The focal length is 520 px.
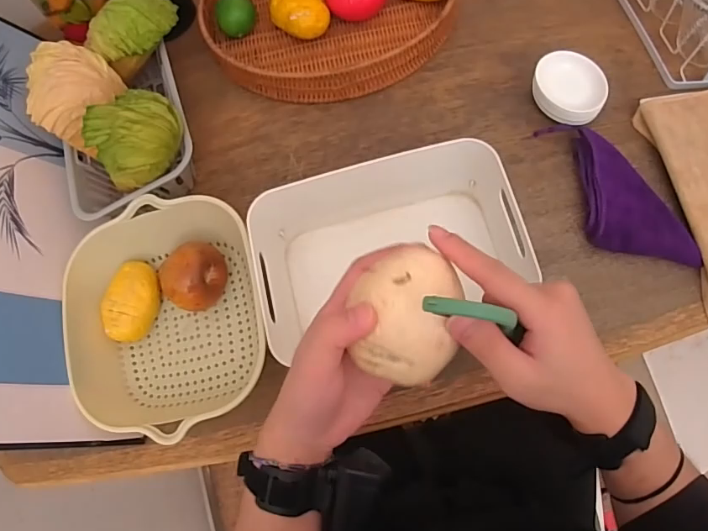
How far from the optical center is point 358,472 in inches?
12.85

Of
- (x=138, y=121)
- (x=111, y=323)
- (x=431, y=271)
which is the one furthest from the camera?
(x=111, y=323)

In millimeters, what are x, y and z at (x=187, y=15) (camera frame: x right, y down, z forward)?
(-245, -372, 674)

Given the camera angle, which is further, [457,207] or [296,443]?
[457,207]

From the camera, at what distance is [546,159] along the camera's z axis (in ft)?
1.85

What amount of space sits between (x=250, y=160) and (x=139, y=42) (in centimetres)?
20.0

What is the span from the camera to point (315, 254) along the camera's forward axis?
1.852 feet

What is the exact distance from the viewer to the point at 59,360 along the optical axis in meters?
0.47

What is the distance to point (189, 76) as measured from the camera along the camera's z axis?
0.67 metres

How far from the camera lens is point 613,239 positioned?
0.51 m

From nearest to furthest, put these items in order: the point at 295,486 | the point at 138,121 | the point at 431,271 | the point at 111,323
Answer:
the point at 431,271 < the point at 295,486 < the point at 138,121 < the point at 111,323

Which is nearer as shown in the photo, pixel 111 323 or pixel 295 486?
pixel 295 486

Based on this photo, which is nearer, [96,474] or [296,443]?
[296,443]

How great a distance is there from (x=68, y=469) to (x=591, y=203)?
0.69 metres

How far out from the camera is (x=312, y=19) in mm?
597

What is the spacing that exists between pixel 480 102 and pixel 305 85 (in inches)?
8.33

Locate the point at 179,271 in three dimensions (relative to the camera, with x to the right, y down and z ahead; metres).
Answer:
(-0.176, 0.005, 0.502)

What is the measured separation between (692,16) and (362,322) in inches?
23.52

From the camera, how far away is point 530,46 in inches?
24.09

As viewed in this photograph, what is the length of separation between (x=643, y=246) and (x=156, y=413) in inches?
22.21

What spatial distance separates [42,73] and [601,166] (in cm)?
62.6

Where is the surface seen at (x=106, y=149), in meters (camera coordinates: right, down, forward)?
(-0.244, -0.118, 0.464)

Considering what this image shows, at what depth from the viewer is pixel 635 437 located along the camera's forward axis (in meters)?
0.29
